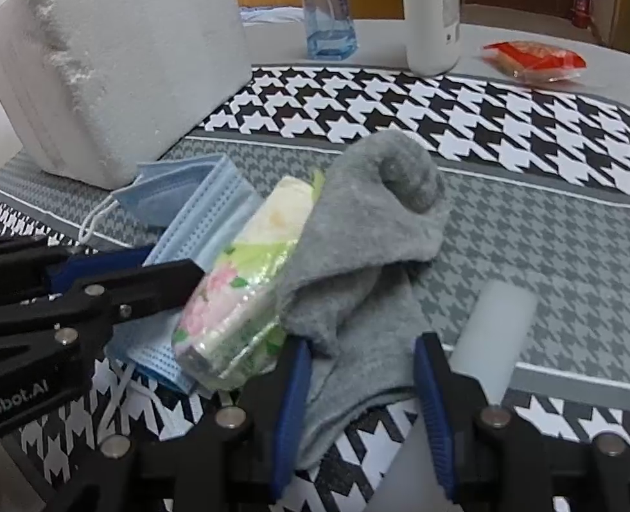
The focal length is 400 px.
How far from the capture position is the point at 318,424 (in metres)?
0.119

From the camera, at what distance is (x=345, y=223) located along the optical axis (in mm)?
124

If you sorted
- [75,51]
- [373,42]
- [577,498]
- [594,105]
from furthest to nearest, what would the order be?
[373,42] > [594,105] > [75,51] > [577,498]

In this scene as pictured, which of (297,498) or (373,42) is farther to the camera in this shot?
(373,42)

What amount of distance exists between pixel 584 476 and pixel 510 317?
7.5 centimetres

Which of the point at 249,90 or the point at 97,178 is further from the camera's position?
the point at 249,90

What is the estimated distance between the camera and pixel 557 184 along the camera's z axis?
0.179m

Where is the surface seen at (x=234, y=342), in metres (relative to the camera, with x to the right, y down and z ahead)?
(-0.026, 0.028, 0.123)

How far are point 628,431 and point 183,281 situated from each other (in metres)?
0.175

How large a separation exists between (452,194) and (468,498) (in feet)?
0.501

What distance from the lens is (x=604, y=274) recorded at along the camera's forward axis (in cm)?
13.8

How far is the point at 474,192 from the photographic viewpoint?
186mm

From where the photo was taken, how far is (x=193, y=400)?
0.461 ft

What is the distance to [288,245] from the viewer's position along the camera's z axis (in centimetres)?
13.4

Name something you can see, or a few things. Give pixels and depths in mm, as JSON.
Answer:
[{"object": "mask", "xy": [207, 216], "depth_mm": 158}, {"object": "sock", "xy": [361, 241], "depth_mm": 126}]

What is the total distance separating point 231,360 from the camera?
0.404ft

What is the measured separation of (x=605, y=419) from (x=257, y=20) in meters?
1.520

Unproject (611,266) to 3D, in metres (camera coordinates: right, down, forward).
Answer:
(0.131, 0.006, 0.139)
